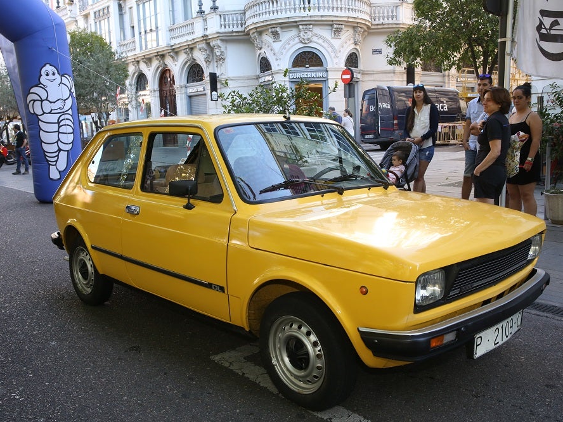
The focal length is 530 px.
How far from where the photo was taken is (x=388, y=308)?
2534 mm

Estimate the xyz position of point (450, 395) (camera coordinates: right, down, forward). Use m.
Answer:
(1.02, 1.11, 3.17)

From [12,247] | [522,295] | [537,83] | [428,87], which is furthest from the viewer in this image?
[428,87]

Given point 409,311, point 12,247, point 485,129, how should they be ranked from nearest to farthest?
point 409,311 < point 485,129 < point 12,247

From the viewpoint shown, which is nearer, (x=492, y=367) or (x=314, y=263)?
(x=314, y=263)

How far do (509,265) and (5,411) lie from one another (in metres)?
3.10

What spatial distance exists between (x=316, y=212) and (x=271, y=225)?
1.20 ft

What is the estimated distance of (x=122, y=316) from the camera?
4664 mm

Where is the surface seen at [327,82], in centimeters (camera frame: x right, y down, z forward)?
(245, -683, 2809)

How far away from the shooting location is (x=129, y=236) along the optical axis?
13.4ft

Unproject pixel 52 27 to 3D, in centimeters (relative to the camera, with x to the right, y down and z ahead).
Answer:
(-474, -381, 1108)

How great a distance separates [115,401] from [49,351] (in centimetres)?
107

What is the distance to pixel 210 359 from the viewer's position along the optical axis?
3770 millimetres

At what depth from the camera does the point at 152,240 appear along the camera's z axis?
3.85 meters

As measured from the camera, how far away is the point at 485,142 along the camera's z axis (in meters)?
5.79

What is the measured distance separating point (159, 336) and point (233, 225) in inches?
58.0

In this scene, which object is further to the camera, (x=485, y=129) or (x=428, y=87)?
(x=428, y=87)

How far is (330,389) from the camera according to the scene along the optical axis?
2841mm

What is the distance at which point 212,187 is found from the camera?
3536mm

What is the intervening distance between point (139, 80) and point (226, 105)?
3381 cm

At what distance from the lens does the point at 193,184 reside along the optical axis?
3.49 metres

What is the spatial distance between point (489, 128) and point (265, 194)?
328 cm

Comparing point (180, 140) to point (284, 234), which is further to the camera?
point (180, 140)
